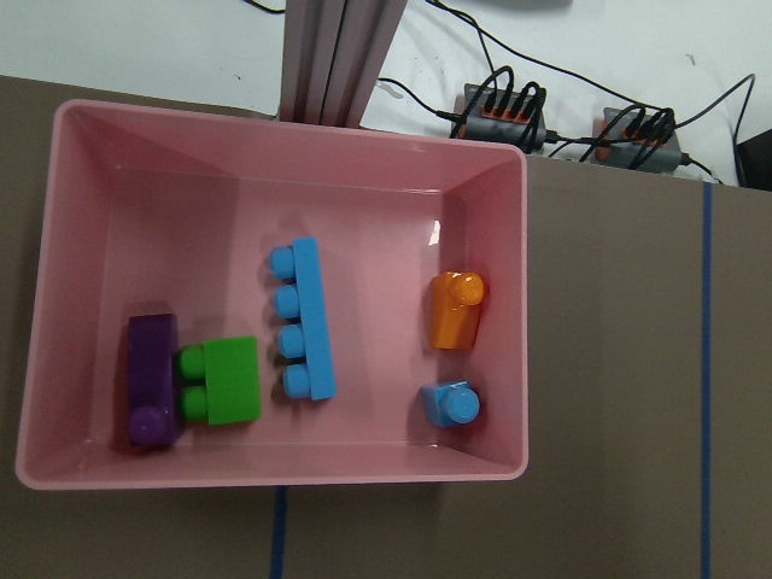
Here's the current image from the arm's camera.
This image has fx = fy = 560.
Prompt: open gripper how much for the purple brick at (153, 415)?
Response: 3.3 cm

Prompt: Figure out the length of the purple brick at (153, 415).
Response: 9.6 cm

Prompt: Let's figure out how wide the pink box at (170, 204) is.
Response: 32.2 cm

